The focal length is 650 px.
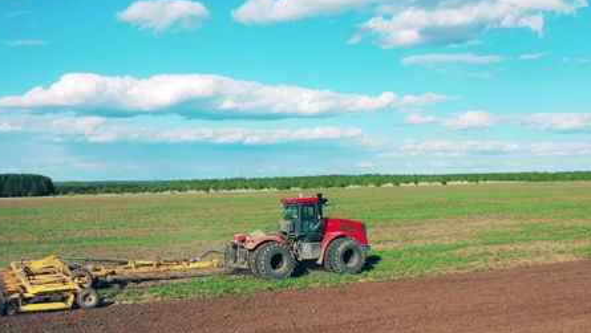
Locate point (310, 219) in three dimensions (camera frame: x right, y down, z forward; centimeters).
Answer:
(48, 173, 2113)

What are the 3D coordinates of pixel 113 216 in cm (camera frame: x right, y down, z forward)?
(-1359, 379, 4913)

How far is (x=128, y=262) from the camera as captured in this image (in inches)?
739

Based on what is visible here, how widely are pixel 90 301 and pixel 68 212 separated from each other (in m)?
39.8

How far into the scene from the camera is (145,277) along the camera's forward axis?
70.5 ft

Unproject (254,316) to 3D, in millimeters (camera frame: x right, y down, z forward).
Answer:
(-999, 3656, 15800)

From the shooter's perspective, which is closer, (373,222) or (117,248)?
(117,248)

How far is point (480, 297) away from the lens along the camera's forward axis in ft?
57.3

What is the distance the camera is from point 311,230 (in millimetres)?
21123

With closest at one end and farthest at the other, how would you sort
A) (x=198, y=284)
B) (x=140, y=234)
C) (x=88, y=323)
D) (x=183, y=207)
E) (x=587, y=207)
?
(x=88, y=323)
(x=198, y=284)
(x=140, y=234)
(x=587, y=207)
(x=183, y=207)

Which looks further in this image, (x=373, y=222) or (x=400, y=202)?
(x=400, y=202)

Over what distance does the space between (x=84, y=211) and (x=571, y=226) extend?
128ft

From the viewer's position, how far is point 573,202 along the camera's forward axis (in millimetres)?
58165

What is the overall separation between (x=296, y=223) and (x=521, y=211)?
105ft

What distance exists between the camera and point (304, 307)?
16733 mm

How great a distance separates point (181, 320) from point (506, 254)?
15.7m

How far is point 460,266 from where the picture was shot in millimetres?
23531

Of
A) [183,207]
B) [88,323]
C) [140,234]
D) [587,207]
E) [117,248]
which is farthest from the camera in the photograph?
[183,207]

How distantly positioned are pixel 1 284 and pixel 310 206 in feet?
30.1

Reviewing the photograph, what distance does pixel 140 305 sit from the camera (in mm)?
17310

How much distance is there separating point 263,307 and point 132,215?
3539cm

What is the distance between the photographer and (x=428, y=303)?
55.4ft

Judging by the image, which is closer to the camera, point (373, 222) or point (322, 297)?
point (322, 297)
